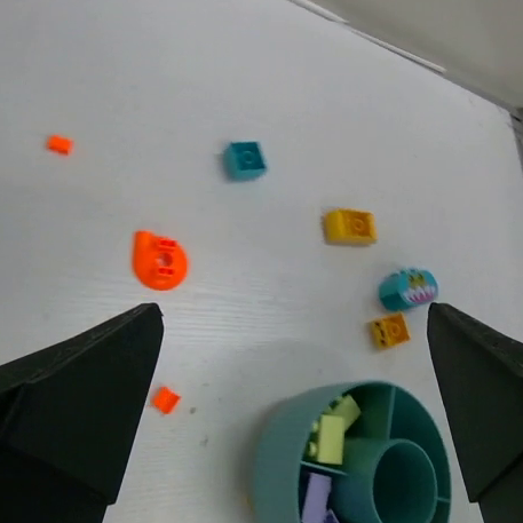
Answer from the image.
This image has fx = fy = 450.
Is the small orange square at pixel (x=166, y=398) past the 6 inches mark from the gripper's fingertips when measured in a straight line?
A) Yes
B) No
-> A
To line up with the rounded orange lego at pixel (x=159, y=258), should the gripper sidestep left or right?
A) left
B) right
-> A
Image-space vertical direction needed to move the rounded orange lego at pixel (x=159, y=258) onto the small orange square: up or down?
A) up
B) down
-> B
